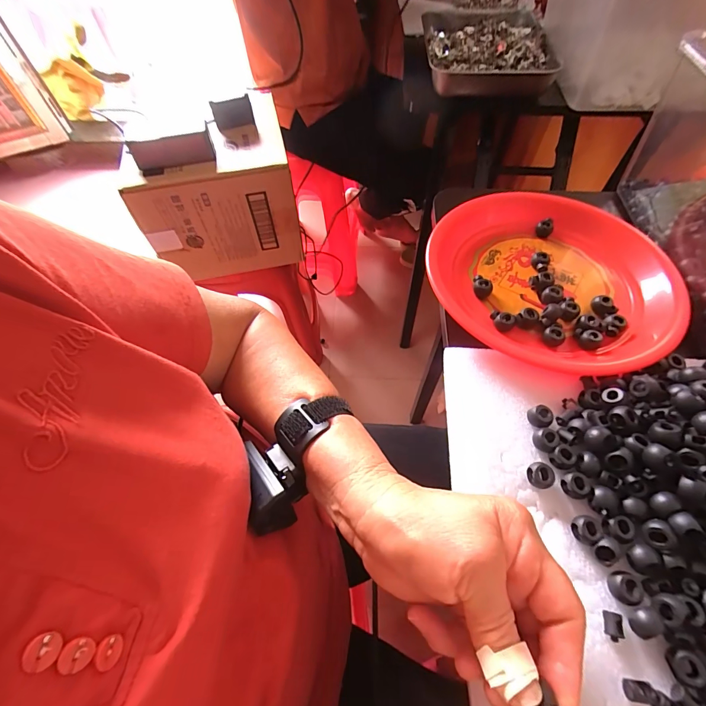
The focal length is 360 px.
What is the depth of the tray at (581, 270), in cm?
35.4
